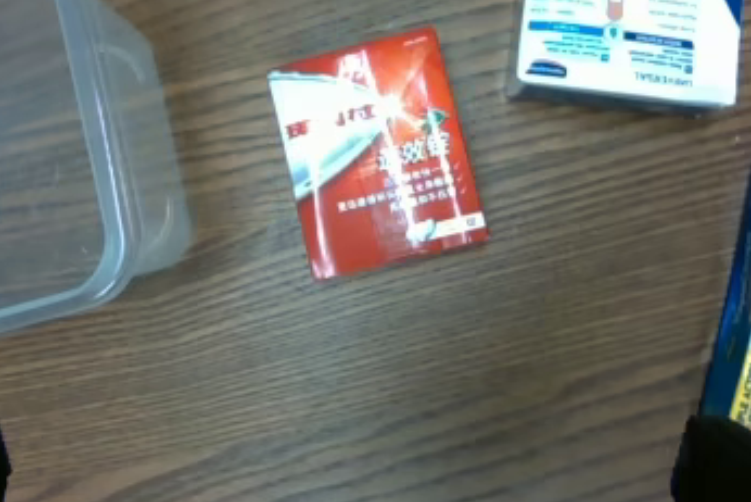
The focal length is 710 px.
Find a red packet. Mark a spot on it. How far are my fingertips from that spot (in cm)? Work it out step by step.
Where the fingertips would meet: at (328, 453), depth ≈ 9.5 cm
Red packet: at (387, 198), depth ≈ 27.5 cm
Ahead = object depth − fingertip depth = 27.5 − 9.5 = 18.0 cm
Right of the fingertips ≈ 2.2 cm
Down from the fingertips ≈ -3.3 cm
Straight-line distance = √(ahead² + right² + down²) = √(18.0² + 2.2² + (-3.3)²) = 18.4 cm
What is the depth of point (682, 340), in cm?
28.6
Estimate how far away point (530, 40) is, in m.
0.263
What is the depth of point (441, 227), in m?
0.271
